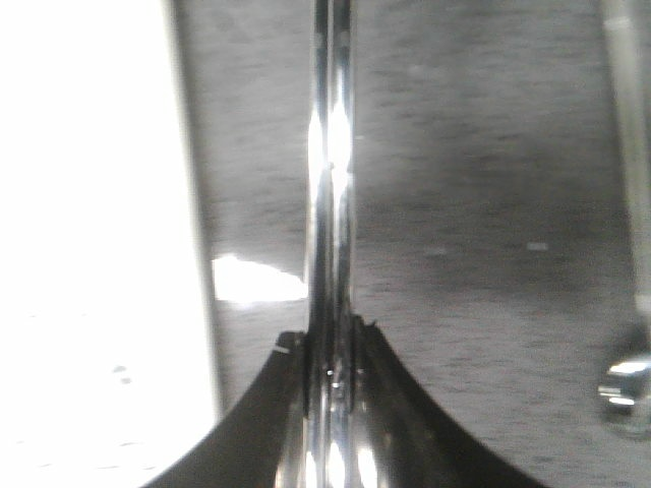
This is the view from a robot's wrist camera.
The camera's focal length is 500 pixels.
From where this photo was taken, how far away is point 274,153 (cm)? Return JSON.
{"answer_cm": 19.6}
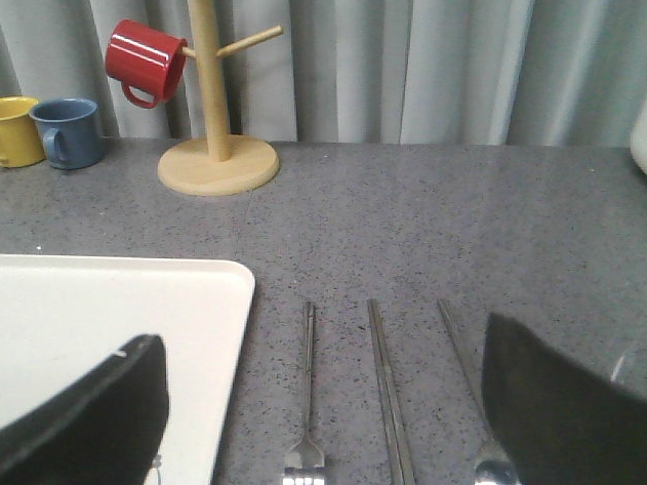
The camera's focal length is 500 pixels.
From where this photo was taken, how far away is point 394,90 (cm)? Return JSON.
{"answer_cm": 66.2}
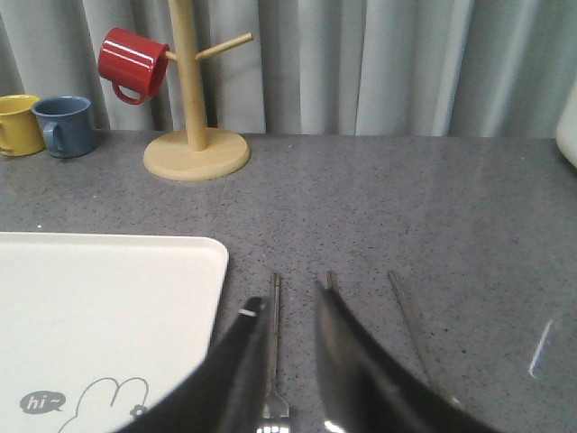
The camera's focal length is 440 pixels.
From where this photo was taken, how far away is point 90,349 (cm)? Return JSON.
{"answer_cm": 35.7}
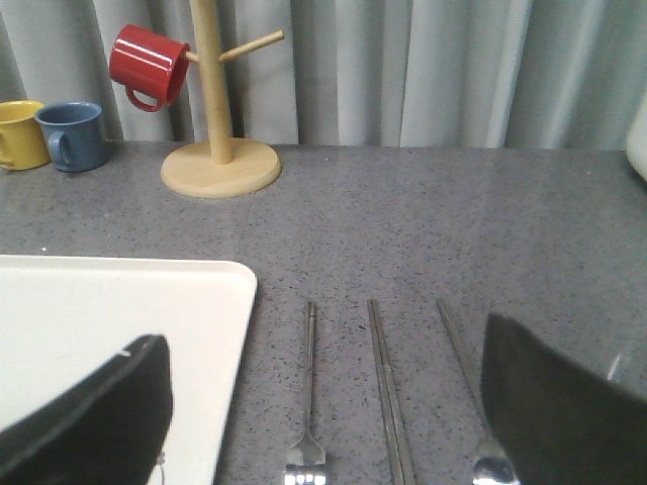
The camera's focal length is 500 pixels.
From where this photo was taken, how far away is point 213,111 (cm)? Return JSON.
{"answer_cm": 59.4}
